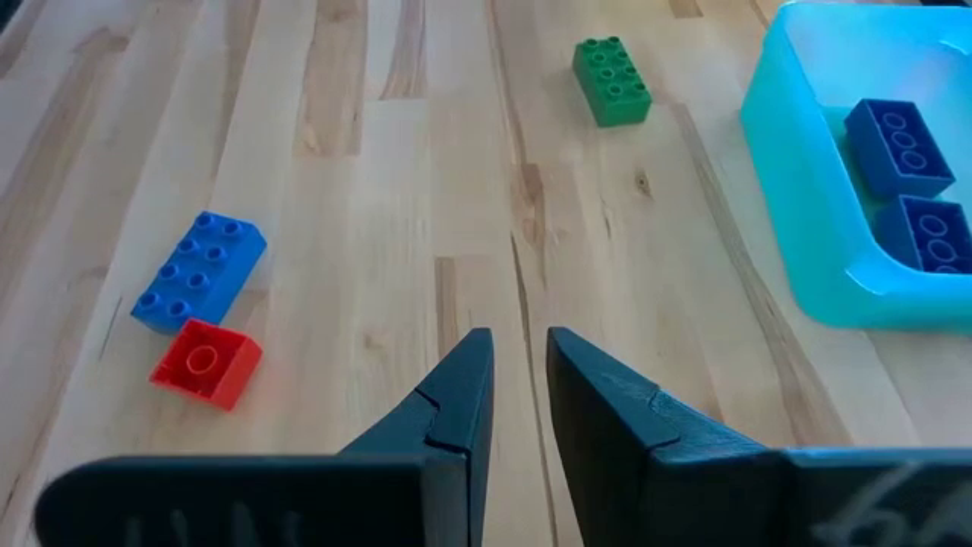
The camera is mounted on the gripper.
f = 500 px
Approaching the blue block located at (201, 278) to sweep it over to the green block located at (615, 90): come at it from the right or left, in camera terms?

Left.

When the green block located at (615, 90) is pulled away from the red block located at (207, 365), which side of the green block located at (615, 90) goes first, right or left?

Right.

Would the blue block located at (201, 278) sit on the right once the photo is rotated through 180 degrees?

Yes.

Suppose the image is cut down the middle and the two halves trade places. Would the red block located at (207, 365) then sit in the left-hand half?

No.

